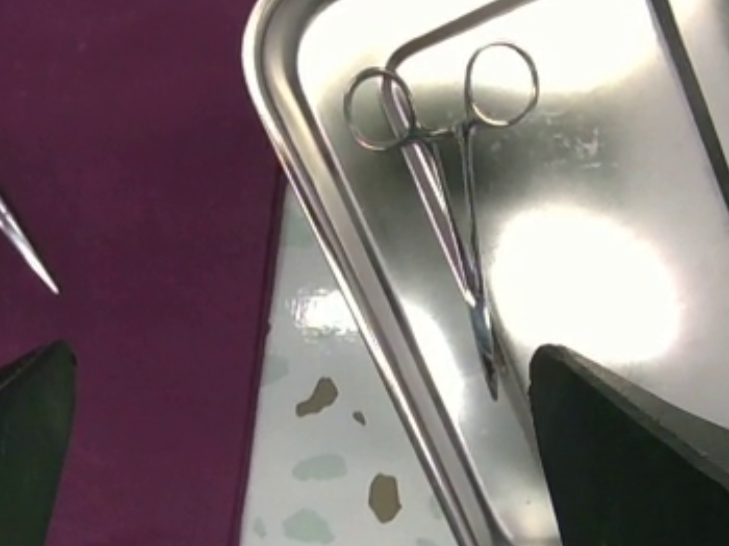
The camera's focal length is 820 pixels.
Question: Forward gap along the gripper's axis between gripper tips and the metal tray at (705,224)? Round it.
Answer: Still 4 in.

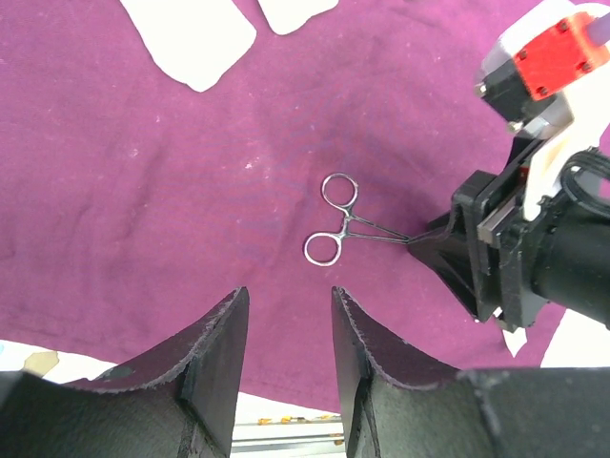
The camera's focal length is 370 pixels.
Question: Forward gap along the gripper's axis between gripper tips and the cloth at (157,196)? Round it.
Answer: Still 3 in.

